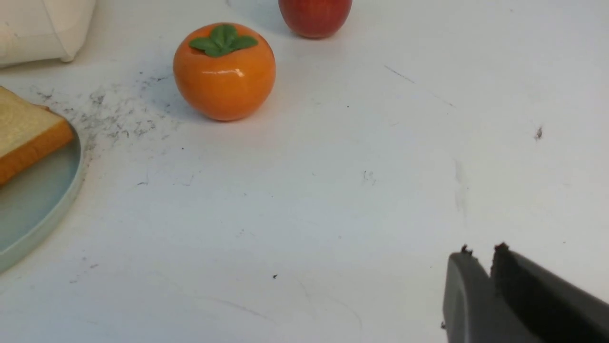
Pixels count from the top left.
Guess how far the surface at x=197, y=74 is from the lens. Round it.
32 centimeters.
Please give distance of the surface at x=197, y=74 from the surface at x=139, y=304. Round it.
17 centimeters.
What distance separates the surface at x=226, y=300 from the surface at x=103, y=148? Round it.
17 centimeters.
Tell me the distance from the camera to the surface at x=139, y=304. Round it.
24 centimeters.
